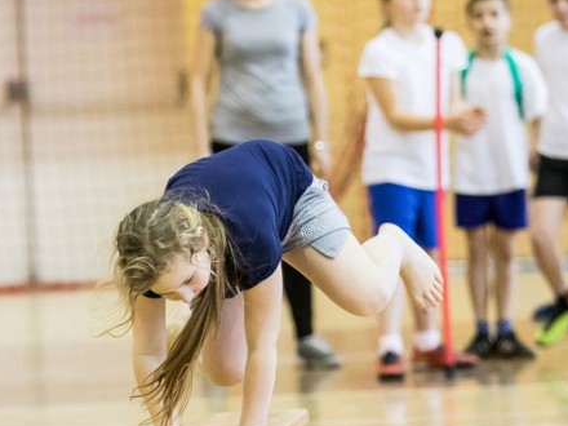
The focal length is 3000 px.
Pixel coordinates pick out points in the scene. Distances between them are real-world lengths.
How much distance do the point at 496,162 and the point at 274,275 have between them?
20.1ft

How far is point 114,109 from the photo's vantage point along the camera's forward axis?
74.2 feet

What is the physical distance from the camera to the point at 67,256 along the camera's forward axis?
22520 mm

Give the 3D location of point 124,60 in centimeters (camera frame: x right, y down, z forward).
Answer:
(-119, -115, 2243)

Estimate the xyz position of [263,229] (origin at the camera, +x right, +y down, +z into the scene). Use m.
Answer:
(-0.04, 0.04, 6.63)

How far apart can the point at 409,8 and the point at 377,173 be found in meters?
0.69

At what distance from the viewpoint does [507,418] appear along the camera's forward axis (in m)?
10.4

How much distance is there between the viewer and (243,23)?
1272 cm

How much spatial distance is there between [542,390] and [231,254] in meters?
5.09

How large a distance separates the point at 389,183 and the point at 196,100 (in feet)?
3.82

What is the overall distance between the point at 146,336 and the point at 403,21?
5593 millimetres

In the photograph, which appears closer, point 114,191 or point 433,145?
point 433,145

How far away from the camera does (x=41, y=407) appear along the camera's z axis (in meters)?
12.0

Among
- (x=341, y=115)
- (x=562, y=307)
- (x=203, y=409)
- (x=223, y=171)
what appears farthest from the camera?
(x=341, y=115)

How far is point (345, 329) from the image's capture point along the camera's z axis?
16109 mm

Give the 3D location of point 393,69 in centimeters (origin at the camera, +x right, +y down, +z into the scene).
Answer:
(44, -58, 1217)

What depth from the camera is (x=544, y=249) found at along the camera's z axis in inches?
517

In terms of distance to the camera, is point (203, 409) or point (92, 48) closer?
point (203, 409)

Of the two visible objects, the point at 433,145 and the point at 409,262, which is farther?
the point at 433,145

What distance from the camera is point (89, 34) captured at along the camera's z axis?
22394 millimetres

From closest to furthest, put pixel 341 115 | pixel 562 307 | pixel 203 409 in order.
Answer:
pixel 203 409, pixel 562 307, pixel 341 115

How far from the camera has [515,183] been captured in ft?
41.7

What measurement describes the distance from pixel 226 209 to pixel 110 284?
0.40 meters
